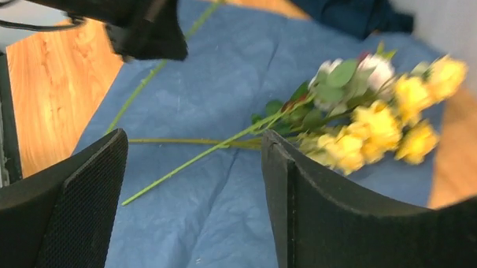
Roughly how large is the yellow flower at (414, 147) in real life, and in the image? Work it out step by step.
Physical span ≈ 5.6 cm
Opposite edges: (404, 159), (431, 127)
Span in the image = √((431 − 404)² + (159 − 127)²) = 42 px
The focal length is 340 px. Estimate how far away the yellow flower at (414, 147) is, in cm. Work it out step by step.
Distance from the camera = focal length × physical span / span in the image = 340 × 5.6 / 42 = 45.3 cm
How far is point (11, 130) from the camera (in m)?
0.63
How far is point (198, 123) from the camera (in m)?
0.57
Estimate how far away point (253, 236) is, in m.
0.46
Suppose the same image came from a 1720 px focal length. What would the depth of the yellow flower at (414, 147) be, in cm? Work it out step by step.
Distance from the camera = focal length × physical span / span in the image = 1720 × 5.6 / 42 = 229.3 cm
